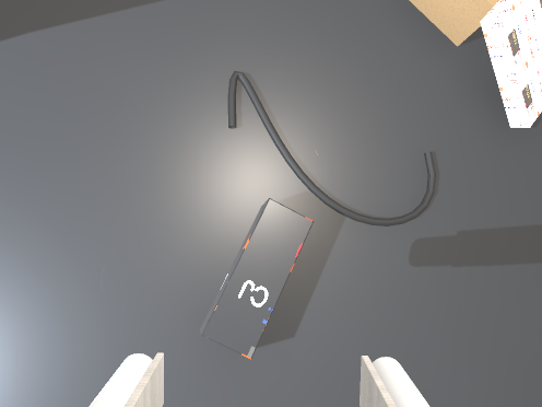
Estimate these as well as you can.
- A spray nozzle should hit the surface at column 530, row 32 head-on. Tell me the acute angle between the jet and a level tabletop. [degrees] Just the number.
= 59
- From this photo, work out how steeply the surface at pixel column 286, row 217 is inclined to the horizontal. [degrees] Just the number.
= 0
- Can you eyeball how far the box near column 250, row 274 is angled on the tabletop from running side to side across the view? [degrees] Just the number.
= 64
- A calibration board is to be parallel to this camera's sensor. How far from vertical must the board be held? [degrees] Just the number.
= 74
